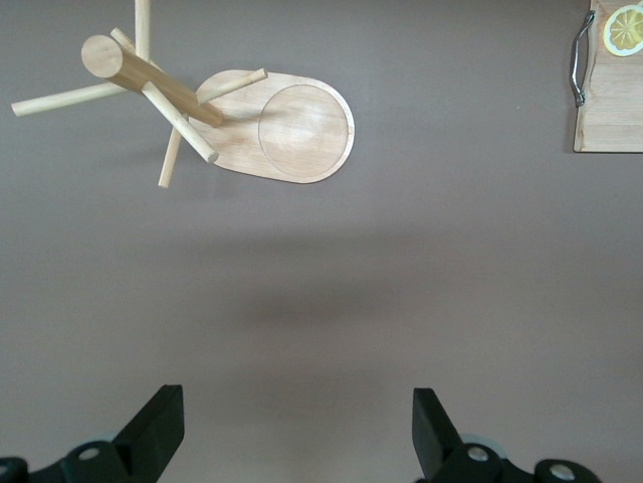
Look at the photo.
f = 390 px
Range to pixel (430, 245)? No need to be exact.
Answer: The depth is 55 centimeters.
So is the rack at pixel (291, 136) further from the camera than 20 centimeters, would you say?
Answer: Yes.
Let me check the distance from pixel (511, 242) to the board at pixel (603, 111). No need to be exact.
Answer: I'd say 21 centimeters.
So how far away from us is pixel (345, 406) in this picture? No need to be exact.
Answer: It's 60 centimeters away.
Depth to pixel (552, 266), please. No need to be exact.
Answer: Maybe 57 centimeters.
Range to pixel (484, 425)? No need to be exact.
Answer: Pixel (484, 425) sits about 62 centimeters away.
Can you tell how far the board at pixel (603, 111) is from the camera? No need to be exact.
Answer: Estimated at 51 centimeters.
